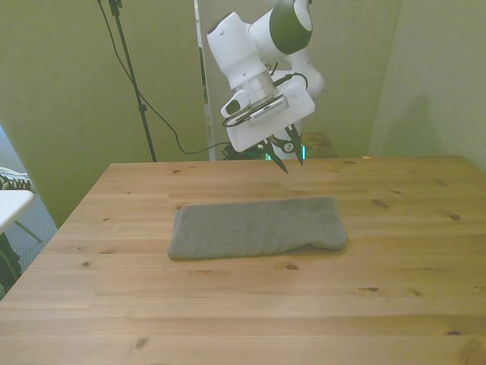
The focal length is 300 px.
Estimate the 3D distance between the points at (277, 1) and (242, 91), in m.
0.311
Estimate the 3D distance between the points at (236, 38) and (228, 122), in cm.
16.3
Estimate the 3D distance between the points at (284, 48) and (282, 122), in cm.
14.8
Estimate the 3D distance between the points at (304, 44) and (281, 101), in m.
0.121
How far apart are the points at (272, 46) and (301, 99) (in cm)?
12.4
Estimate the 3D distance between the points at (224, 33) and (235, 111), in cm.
14.7
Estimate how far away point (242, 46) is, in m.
0.583
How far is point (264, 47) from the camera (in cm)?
62.5
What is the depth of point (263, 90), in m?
0.609
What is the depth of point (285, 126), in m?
0.664
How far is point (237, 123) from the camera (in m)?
0.648
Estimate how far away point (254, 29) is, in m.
0.629
